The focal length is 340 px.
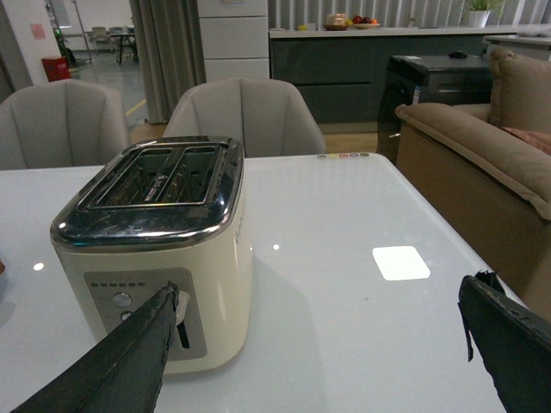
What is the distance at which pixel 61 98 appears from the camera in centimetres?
101.0

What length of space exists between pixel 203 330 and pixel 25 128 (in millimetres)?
1054

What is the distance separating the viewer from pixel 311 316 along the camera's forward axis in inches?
16.98

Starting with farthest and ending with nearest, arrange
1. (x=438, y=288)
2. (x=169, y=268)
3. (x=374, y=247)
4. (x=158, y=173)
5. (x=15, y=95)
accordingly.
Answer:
1. (x=15, y=95)
2. (x=374, y=247)
3. (x=438, y=288)
4. (x=158, y=173)
5. (x=169, y=268)

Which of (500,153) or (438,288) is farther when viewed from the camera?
(500,153)

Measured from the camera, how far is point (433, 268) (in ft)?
1.655

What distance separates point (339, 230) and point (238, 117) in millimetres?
608

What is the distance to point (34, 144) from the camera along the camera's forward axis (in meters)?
1.030

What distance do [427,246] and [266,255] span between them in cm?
26.0

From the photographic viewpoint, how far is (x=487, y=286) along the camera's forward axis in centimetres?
9.3

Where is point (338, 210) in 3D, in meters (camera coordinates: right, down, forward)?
(0.120, 0.000, 0.658)

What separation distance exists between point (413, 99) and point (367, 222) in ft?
5.031

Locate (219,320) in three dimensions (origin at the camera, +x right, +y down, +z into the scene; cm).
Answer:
(-5.0, 9.8, 30.4)

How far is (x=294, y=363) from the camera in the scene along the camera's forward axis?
0.373 meters

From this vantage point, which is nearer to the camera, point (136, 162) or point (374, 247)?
point (136, 162)

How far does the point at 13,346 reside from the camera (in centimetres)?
39.9

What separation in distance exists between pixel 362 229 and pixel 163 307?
540mm

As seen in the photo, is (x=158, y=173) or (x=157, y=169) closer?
(x=158, y=173)

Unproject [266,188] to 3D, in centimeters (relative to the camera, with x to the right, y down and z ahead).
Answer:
(-2.1, -4.7, 73.8)

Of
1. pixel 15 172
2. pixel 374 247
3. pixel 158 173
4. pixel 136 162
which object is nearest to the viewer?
pixel 158 173

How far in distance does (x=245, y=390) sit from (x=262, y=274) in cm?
17.8

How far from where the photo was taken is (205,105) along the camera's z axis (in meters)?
1.030

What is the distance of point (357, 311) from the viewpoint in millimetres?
437
